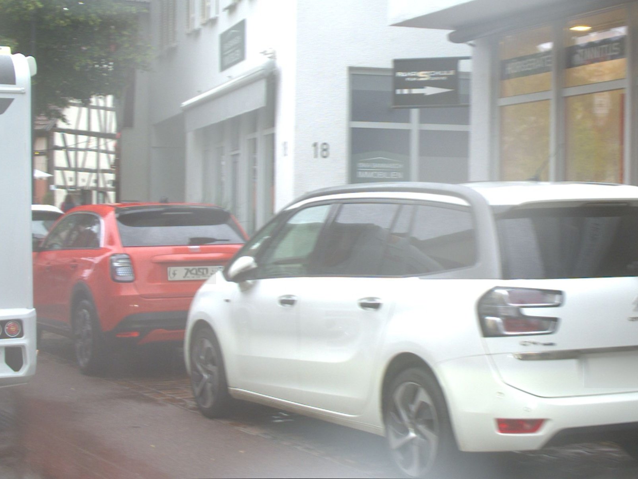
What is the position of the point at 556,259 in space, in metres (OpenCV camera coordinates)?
(1.21, 0.10, 6.96)

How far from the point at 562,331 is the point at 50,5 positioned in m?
15.7

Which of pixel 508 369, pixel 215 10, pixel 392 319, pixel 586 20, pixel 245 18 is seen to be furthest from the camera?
pixel 215 10

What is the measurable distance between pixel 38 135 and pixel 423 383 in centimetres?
348

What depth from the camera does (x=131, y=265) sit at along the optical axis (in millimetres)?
11920

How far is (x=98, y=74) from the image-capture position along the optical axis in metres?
23.3

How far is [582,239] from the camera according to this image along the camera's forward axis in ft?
22.6

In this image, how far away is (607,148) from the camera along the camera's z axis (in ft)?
44.1

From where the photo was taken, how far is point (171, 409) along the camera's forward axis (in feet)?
33.4

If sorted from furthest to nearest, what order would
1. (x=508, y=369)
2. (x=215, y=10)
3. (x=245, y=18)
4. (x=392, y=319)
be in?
(x=215, y=10)
(x=245, y=18)
(x=392, y=319)
(x=508, y=369)

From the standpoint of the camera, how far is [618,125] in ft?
44.4

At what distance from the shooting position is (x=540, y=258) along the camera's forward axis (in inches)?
268

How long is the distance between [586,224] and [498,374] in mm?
878

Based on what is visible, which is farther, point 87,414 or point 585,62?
point 585,62

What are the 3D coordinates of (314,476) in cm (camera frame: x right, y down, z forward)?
(-3, 133, 774)

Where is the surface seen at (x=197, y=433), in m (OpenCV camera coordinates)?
(-0.82, 1.31, 9.27)

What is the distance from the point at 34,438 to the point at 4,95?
2.29 m

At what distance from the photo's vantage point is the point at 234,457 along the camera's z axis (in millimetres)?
8339

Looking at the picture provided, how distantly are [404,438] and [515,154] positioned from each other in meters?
6.72

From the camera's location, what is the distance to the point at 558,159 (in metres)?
13.9

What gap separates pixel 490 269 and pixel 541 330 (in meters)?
0.39

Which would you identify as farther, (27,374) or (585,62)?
(585,62)
